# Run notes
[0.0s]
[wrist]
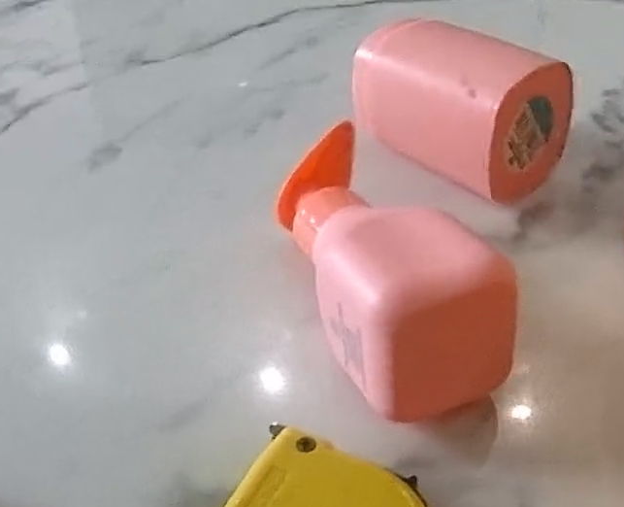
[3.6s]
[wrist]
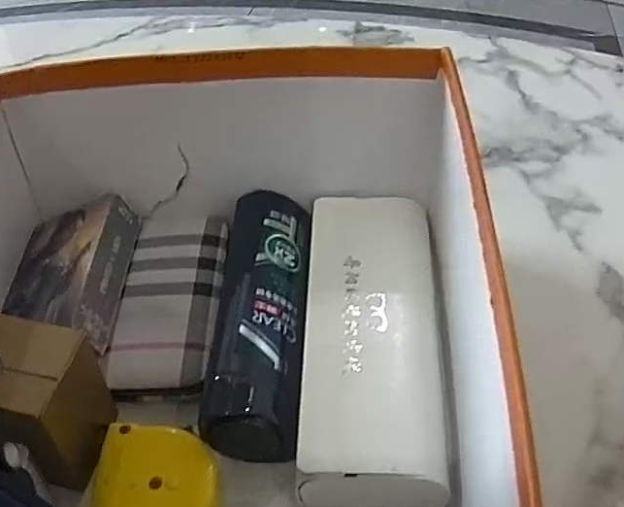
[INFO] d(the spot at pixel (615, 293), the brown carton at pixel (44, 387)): 28.3 centimeters
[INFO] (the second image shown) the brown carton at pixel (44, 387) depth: 25.6 centimeters
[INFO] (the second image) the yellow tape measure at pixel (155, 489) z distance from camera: 26.6 centimeters
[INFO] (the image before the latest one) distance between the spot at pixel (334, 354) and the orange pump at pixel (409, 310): 5.2 centimeters
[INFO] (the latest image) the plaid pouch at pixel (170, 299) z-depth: 33.5 centimeters
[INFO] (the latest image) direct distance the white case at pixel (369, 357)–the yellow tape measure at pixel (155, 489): 10.1 centimeters
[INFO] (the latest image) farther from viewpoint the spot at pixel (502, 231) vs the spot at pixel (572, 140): the spot at pixel (572, 140)
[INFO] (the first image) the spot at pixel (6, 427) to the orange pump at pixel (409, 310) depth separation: 3.2 centimeters
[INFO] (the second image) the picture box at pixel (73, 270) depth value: 32.6 centimeters
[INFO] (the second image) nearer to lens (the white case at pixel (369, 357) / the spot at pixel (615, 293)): the white case at pixel (369, 357)
